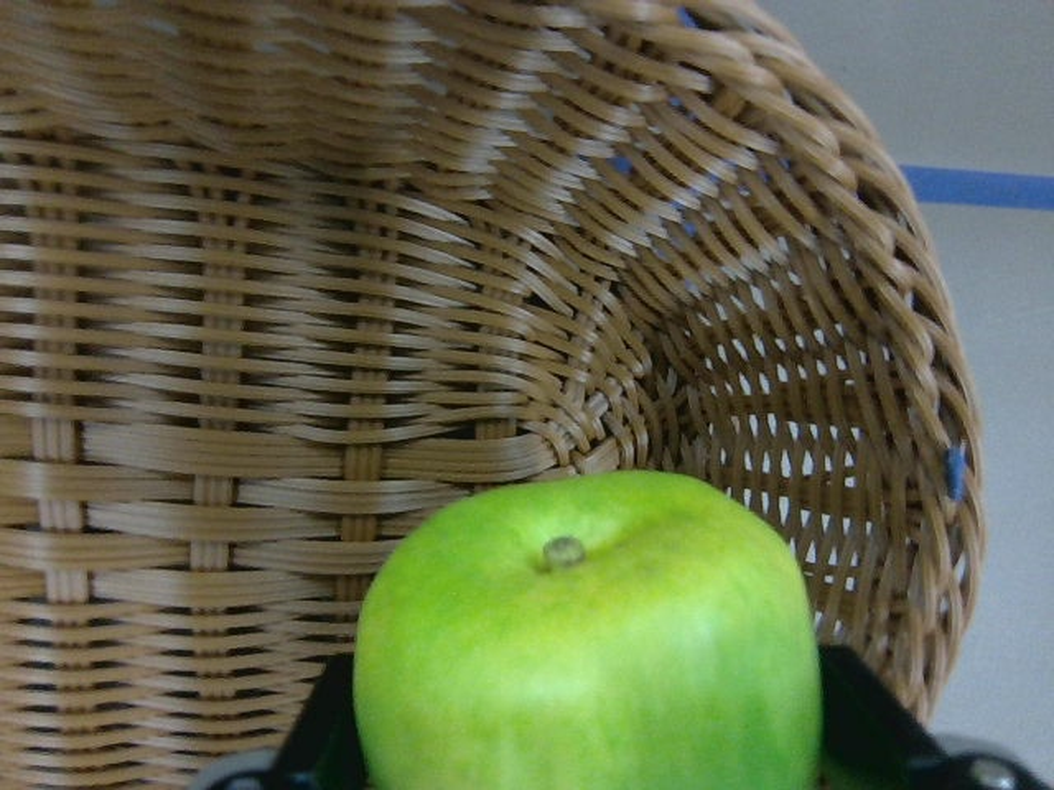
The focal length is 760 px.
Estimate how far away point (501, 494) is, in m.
0.147
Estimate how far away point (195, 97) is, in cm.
15.1
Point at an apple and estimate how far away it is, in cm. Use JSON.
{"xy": [595, 632], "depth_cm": 11.6}
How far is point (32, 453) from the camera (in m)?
0.165
